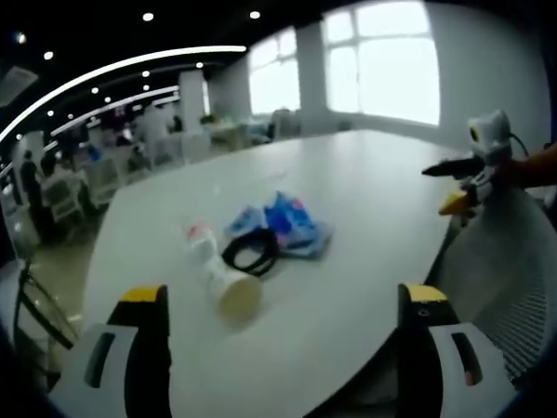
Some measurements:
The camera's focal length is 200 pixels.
[request] Figure out the depth difference between point x=125, y=176 and the closer point x=283, y=345
(in inches)
[reply] approx. 65.1 inches
[request] What distance is point x=218, y=275 from the camera at? (in inches)
[reply] approx. 9.7 inches
[request] distance from camera to point x=413, y=308? (in inches)
[reply] approx. 2.7 inches
[request] What's the z-distance of point x=266, y=227 from the camera? (in inches)
[reply] approx. 16.3 inches
[request] How far from the camera would you say point x=298, y=167 is? (in inches)
[reply] approx. 32.5 inches
[request] How far off is point x=223, y=304 from whoever took this picture? (in inches)
[reply] approx. 8.6 inches
